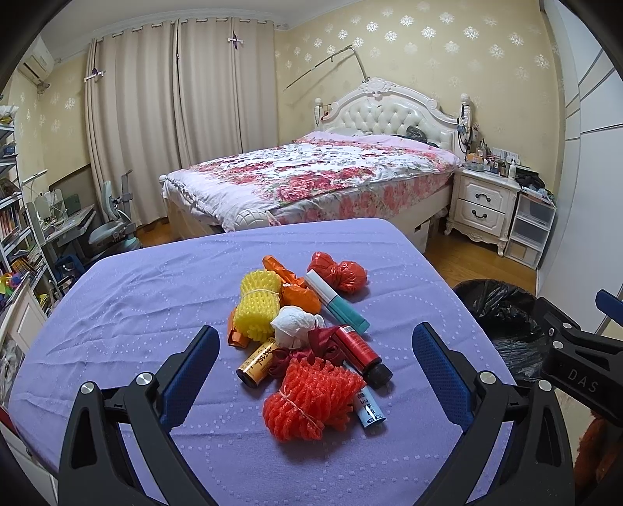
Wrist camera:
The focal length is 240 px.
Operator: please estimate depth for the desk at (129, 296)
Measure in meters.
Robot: about 0.317 meters
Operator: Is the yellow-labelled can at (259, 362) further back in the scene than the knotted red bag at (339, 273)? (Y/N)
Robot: N
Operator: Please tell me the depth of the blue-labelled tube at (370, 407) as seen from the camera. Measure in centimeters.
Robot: about 16.2 centimeters
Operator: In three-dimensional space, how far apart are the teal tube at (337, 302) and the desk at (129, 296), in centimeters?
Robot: about 35.1 centimeters
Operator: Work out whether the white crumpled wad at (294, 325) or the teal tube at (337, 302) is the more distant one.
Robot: the teal tube
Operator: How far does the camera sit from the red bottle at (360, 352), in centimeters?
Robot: about 20.3 centimeters
